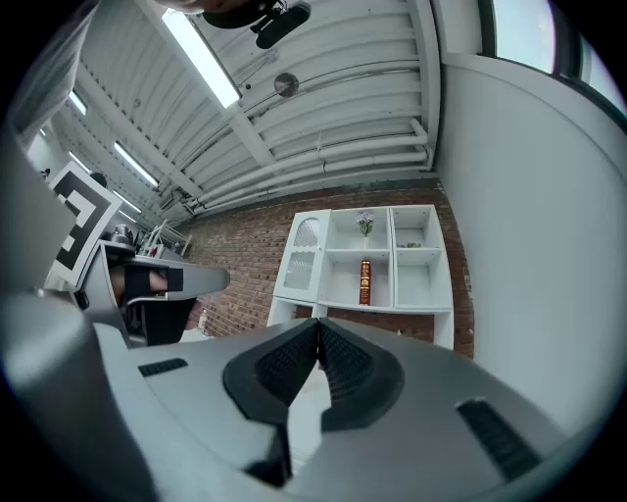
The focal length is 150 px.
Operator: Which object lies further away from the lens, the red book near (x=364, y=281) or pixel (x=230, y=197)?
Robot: Pixel (x=230, y=197) is farther.
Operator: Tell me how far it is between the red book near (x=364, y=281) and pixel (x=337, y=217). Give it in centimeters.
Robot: That's roughly 51.3 centimeters.
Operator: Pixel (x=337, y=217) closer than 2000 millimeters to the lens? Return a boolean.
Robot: true
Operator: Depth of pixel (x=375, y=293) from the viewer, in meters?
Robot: It's 0.912 meters away.
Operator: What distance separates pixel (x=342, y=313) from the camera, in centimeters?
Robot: It's about 96.7 centimeters away.
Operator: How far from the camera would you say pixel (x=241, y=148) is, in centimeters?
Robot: Estimated at 173.9 centimeters.
